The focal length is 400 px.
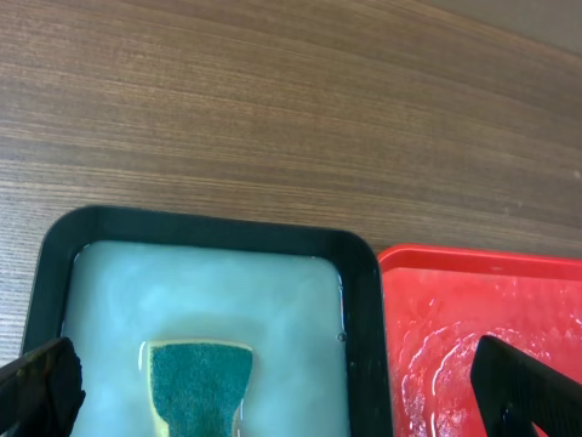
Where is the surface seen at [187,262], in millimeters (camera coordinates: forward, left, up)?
(244, 65, -28)

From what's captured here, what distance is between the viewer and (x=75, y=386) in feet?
0.31

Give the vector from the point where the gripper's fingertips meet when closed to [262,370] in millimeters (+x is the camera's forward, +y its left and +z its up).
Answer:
(142, 13, -58)

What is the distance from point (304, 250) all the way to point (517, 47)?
0.36m

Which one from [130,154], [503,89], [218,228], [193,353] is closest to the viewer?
[193,353]

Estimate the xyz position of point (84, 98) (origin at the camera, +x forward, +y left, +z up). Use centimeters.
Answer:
(26.0, 14.0, 8.1)

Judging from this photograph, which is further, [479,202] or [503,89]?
[503,89]

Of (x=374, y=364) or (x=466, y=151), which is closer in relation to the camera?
(x=374, y=364)

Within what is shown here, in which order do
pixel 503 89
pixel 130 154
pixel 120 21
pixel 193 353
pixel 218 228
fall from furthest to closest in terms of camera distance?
1. pixel 503 89
2. pixel 120 21
3. pixel 130 154
4. pixel 218 228
5. pixel 193 353

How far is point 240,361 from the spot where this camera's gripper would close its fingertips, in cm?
12.9

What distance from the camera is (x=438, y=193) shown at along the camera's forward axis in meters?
0.33

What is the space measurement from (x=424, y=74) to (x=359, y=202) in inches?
6.31

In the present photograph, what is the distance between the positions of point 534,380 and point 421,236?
0.806ft

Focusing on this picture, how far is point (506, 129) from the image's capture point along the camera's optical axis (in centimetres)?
38.8

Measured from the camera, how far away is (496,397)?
87 mm

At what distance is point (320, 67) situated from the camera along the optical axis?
337mm

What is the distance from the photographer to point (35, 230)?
0.22m

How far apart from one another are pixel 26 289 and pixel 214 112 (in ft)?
0.55

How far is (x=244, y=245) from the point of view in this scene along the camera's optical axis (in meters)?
0.25

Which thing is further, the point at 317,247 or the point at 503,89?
the point at 503,89

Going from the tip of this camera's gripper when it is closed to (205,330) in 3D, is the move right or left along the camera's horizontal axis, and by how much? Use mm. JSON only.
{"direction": "left", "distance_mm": 47}

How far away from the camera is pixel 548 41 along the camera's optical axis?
0.46 m

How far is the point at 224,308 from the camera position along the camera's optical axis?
24.2 centimetres

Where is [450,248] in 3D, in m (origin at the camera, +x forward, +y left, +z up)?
(0.297, -0.118, -0.022)

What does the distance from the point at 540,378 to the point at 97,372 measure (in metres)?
0.21

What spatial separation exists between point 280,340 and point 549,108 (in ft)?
1.25

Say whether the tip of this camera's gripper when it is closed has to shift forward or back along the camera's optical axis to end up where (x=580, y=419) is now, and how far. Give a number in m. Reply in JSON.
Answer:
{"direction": "back", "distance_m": 0.030}
